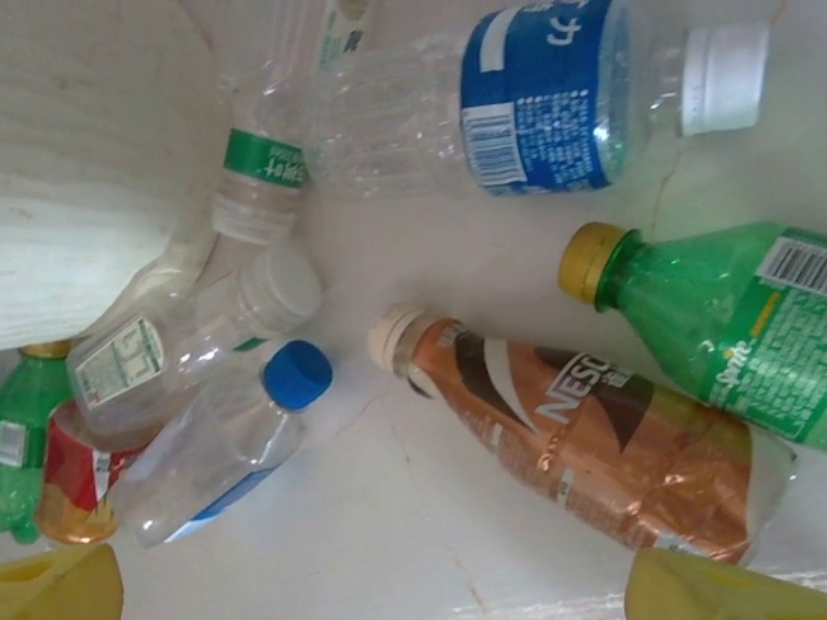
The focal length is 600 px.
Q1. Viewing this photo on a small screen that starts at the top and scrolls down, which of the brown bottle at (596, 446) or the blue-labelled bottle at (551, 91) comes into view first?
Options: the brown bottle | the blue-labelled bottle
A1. the blue-labelled bottle

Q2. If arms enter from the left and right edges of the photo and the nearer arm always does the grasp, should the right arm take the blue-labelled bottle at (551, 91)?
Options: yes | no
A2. yes

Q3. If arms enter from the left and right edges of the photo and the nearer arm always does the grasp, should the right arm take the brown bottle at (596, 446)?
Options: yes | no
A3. yes

